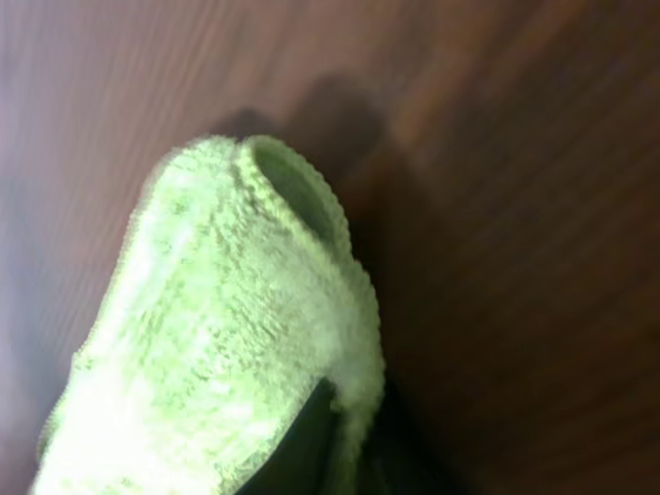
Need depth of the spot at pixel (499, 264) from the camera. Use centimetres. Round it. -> It's 7 cm away.
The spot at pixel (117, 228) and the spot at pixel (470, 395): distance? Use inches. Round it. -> 6 in
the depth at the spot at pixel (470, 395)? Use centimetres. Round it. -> Approximately 8 cm.
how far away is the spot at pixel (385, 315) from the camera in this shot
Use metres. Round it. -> The spot at pixel (385, 315) sits about 0.09 m away.
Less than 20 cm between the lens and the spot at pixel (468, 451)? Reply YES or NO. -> YES
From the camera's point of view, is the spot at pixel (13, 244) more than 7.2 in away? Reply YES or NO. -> YES
